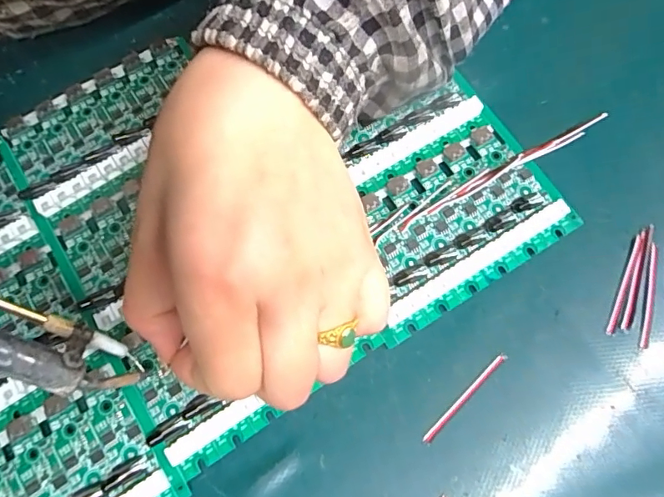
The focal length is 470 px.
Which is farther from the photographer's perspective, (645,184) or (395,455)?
(645,184)

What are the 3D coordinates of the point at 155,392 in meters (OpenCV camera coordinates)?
(-0.073, 0.059, 0.193)

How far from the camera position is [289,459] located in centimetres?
18.7

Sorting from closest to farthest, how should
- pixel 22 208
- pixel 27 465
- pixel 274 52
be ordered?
1. pixel 274 52
2. pixel 27 465
3. pixel 22 208

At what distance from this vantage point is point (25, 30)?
0.23 m

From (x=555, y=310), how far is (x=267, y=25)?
16.4cm

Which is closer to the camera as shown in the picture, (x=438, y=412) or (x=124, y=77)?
(x=438, y=412)

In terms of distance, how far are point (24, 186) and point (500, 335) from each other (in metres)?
0.23

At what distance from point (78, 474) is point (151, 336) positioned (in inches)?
2.50

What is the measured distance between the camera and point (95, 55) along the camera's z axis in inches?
9.54

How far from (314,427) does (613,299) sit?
140 mm

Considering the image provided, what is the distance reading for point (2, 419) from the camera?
19.0 cm

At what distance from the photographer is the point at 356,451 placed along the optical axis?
18.8 cm

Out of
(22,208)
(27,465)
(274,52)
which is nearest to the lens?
(274,52)

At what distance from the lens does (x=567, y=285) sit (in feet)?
0.68

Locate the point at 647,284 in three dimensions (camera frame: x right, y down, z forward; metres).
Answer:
(0.139, 0.016, 0.206)

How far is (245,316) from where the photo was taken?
14.0 cm

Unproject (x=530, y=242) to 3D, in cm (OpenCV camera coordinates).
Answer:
(8.9, -0.3, 20.8)

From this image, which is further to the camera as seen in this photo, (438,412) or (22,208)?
(22,208)

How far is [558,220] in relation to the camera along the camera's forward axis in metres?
0.21

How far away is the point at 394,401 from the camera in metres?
0.19

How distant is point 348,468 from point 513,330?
9.0 centimetres

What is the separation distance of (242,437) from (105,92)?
0.18 meters
